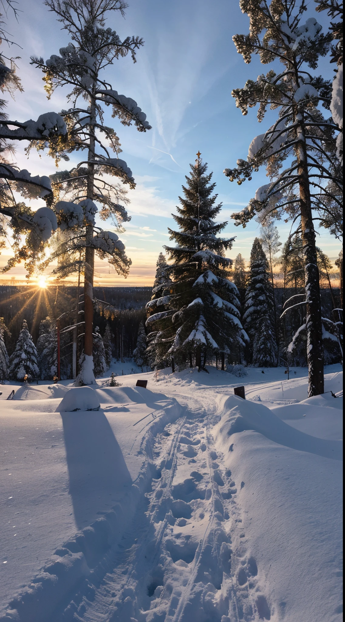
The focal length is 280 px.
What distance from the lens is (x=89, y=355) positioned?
1331 cm

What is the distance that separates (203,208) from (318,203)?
1157 cm

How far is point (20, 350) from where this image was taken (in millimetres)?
39031

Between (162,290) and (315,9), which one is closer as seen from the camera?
(315,9)

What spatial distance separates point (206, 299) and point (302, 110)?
37.9 feet

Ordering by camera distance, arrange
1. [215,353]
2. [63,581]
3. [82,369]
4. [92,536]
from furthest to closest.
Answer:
[215,353]
[82,369]
[92,536]
[63,581]

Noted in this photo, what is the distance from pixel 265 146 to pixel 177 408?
9012 mm

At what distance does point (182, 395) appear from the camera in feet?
44.1

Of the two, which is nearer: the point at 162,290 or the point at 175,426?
the point at 175,426

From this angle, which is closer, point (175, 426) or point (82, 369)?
point (175, 426)

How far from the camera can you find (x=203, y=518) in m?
3.62

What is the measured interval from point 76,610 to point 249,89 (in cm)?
1153

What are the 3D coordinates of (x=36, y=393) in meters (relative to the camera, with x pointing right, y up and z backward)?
(-7.31, -4.44, -15.09)

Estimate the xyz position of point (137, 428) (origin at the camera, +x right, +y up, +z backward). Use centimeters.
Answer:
(-86, -288, -690)

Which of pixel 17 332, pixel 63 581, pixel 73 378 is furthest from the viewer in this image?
pixel 17 332

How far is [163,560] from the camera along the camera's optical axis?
9.68 ft

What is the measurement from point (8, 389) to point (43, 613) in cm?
1761

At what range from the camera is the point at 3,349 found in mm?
24250

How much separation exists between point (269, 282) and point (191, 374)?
1567 centimetres

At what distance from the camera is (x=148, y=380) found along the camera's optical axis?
19797mm

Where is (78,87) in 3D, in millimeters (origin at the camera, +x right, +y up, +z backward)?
(-4042, 9592, -12062)

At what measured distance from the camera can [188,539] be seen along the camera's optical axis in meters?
3.26

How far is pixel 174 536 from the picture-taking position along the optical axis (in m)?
3.30
